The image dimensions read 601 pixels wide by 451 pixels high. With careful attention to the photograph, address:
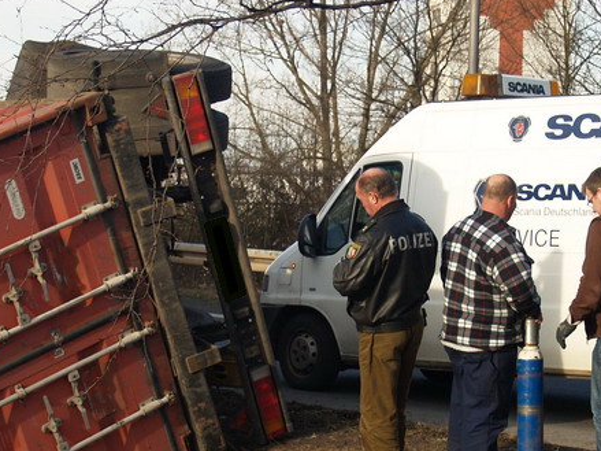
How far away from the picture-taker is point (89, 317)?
22.8 feet

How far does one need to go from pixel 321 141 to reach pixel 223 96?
47.1 ft

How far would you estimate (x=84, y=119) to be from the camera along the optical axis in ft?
23.4

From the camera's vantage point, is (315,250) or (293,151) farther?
(293,151)

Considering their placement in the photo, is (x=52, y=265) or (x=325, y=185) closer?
(x=52, y=265)

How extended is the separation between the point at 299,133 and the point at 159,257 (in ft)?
55.3

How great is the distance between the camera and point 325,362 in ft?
37.4

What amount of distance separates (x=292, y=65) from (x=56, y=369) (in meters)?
17.6

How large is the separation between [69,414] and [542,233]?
4.52 m

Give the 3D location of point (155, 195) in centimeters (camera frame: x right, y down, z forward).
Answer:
(-84, -17, 757)

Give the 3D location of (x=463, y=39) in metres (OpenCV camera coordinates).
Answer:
(2.86, -3.24, 23.07)

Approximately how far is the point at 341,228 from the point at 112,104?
4.15m

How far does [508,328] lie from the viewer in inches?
268

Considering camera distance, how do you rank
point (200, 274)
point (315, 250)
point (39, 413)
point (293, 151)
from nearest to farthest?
1. point (39, 413)
2. point (315, 250)
3. point (200, 274)
4. point (293, 151)

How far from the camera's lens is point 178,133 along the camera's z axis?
830cm

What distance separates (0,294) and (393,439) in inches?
85.1

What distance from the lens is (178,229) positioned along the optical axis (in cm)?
815

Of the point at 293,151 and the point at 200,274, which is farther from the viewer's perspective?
the point at 293,151

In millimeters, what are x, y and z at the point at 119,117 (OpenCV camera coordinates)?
(-1005, -597, 7350)

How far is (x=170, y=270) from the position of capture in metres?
7.38

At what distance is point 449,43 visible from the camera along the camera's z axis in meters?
22.7

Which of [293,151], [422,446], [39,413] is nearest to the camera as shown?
[39,413]

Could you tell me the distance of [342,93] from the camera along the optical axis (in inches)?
941
